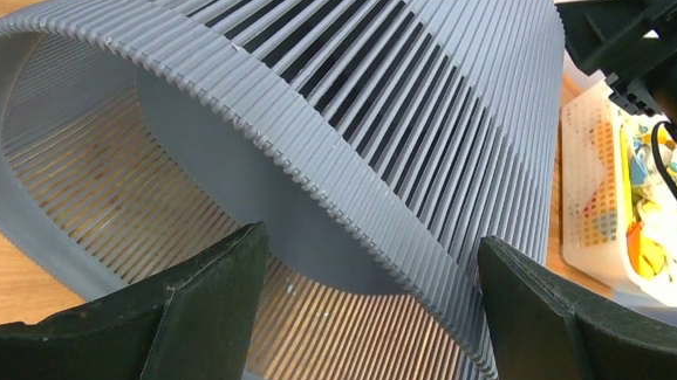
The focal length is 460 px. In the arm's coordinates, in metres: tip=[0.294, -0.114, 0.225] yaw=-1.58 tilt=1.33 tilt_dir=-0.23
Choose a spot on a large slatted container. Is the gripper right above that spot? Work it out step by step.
Large slatted container: pixel (339, 76)
Going straight down, the gripper lands at: (371, 242)
Offset right in the image ≈ -0.031 m
Offset up in the image ≈ 0.040 m
Image right, in the arm's axes = (cos(yaw), sin(yaw)) = (cos(-1.58), sin(-1.58)) = (-0.009, -1.000)
Image up, in the arm's axes = (-sin(yaw), cos(yaw)) = (1.000, -0.009)
Move = offset right × image right + offset up × image up = -0.031 × (-0.009, -1.000) + 0.040 × (1.000, -0.009) = (0.040, 0.031) m
Goal = tip + move = (0.294, -0.114) + (0.040, 0.031) = (0.334, -0.083) m
Distance to move = √(0.040² + 0.031²) = 0.051 m
Lined up (within 0.02 m)? 0.051 ≥ 0.02, so no
